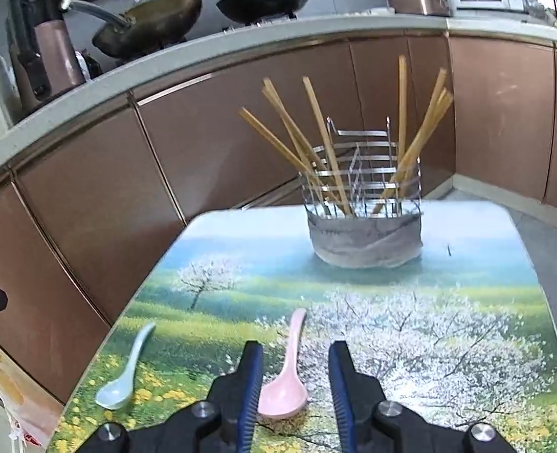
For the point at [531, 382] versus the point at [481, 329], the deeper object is the point at [481, 329].
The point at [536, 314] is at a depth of 25.0cm.
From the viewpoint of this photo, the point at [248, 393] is 8.3cm away.
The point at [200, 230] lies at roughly 59.0cm from the camera.
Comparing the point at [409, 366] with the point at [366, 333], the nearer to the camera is the point at [409, 366].
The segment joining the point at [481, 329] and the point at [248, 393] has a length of 29.0cm.
